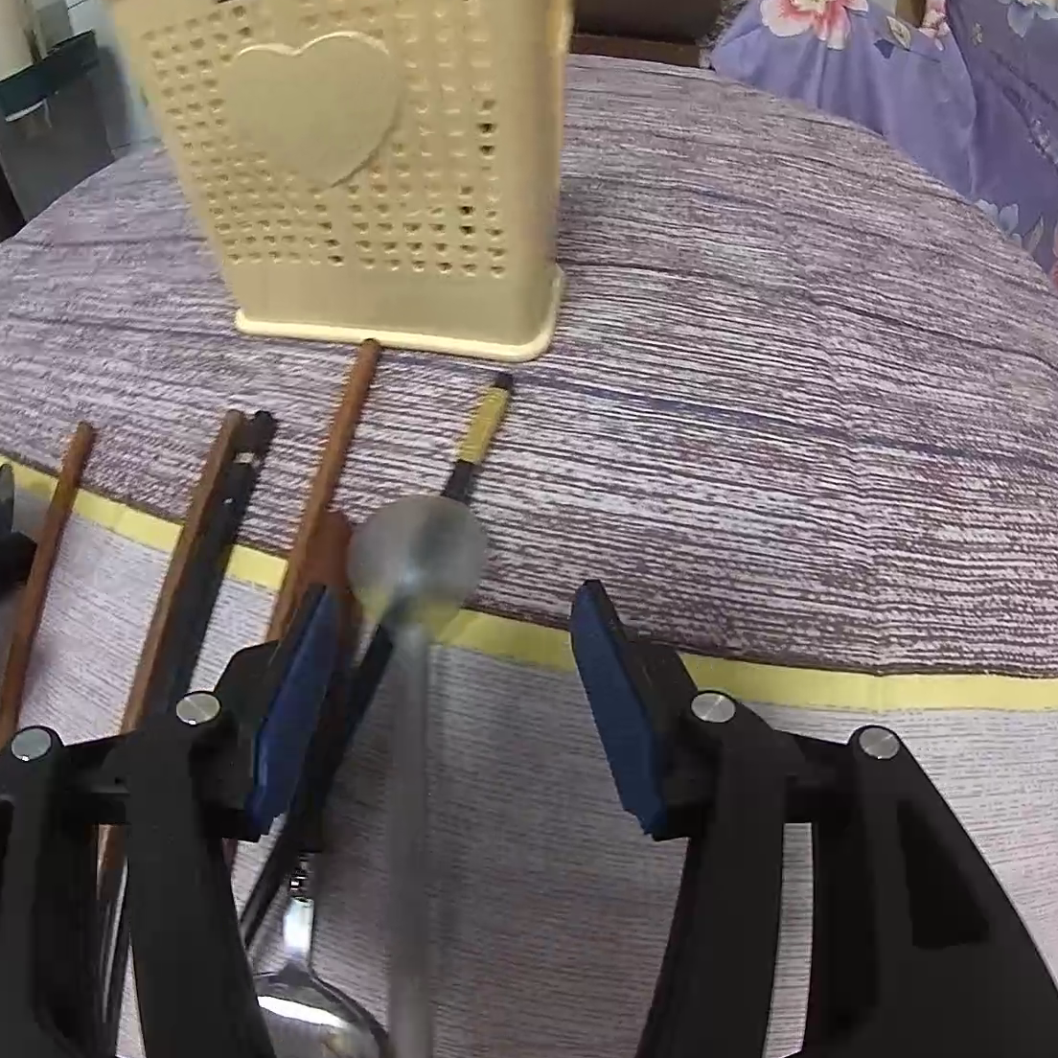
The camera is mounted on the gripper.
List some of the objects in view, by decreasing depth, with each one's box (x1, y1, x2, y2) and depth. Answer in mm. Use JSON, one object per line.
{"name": "brown wooden chopstick", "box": [266, 339, 381, 640], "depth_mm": 196}
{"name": "brown wooden chopstick", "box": [120, 409, 246, 733], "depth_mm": 137}
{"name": "black chopstick", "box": [241, 372, 514, 950], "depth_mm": 113}

